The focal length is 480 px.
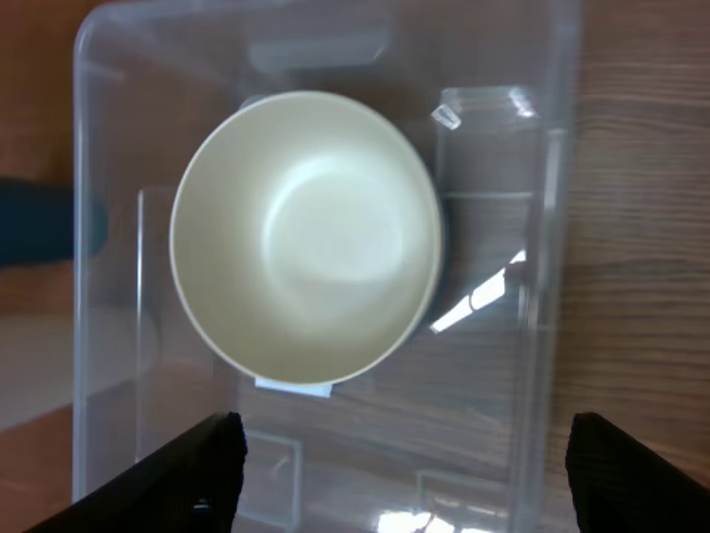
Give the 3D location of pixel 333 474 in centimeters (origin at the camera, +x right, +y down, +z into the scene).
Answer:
(-1.6, 16.7, 38.9)

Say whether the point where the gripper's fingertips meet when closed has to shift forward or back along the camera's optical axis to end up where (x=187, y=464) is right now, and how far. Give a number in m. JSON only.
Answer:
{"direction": "back", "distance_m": 0.019}

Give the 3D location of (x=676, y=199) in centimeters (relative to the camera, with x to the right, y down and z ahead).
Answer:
(20.1, -4.2, 28.0)

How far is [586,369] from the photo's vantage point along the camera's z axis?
30.8 cm

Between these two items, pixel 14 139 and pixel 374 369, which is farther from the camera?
pixel 14 139

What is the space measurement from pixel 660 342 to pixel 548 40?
209mm

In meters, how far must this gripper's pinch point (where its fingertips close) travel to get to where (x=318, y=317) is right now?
0.240

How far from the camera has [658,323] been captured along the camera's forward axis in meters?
0.288

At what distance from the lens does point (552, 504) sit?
321mm

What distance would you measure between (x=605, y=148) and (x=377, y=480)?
293mm

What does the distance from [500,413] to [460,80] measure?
0.776ft

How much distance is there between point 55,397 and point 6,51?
0.369 m

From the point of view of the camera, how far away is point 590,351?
30.6 centimetres

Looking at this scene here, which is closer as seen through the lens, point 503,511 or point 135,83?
point 135,83

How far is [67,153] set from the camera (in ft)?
1.607

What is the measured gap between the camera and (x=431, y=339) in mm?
350

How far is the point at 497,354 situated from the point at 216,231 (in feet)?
0.687

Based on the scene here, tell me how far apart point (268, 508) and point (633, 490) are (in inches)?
16.10

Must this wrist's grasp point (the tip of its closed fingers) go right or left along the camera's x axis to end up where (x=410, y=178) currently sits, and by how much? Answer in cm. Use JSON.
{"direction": "right", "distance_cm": 2.5}

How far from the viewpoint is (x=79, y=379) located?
1.004ft

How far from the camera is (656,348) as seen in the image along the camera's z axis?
0.950 ft

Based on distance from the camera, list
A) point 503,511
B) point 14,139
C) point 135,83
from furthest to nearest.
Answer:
point 14,139 > point 503,511 > point 135,83

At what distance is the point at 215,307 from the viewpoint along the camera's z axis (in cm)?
31.4

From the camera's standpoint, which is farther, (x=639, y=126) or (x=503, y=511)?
(x=503, y=511)

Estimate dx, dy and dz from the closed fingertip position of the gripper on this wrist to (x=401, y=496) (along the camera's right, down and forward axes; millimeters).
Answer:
(28, 143, 272)

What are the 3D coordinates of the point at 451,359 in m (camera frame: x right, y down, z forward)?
(0.071, 0.067, 0.345)

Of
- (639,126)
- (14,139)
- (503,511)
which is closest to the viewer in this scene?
(639,126)
